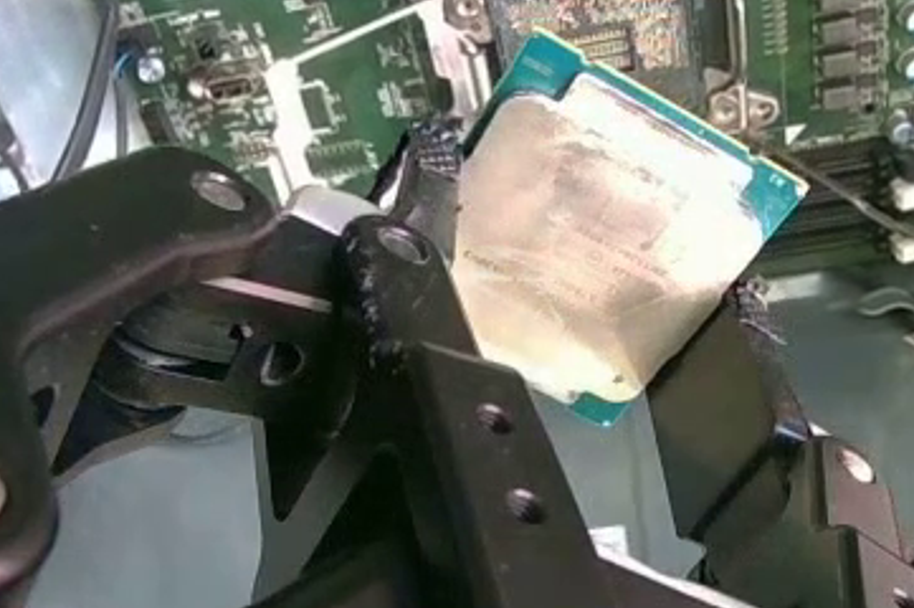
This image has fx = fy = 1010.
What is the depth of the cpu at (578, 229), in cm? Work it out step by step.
Physical size ≈ 4.3 cm
Edges: (464, 161), (714, 310)
Size in the image = √((714 − 464)² + (310 − 161)²) = 291 px
Depth = focal length × physical size ÷ size in the image = 1010 × 4.3 ÷ 291 = 14.9 cm
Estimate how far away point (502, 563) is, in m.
0.071
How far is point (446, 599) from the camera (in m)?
0.072
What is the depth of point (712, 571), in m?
0.121
